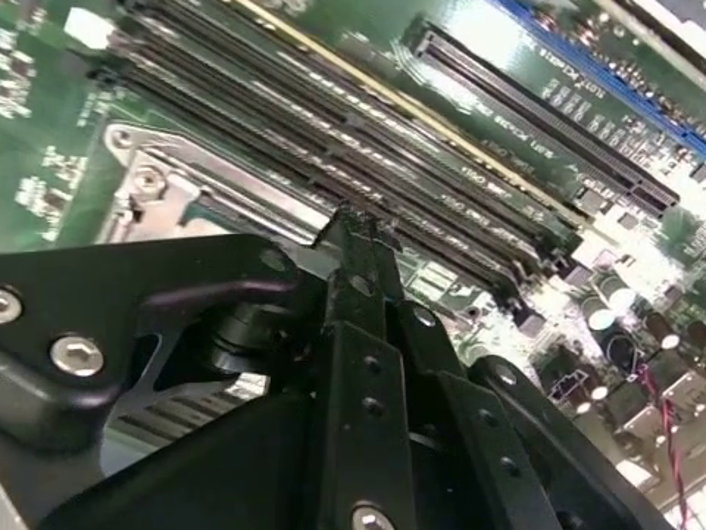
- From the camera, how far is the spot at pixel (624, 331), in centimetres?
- About 20.5 cm from the camera.
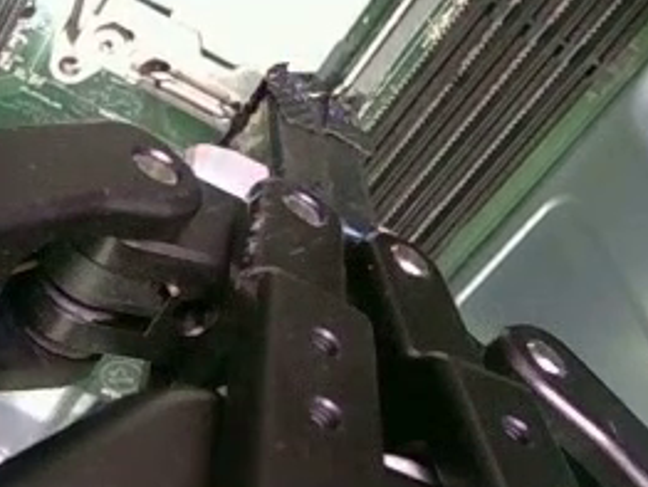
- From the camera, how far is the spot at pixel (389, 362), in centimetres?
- About 11.1 cm from the camera.
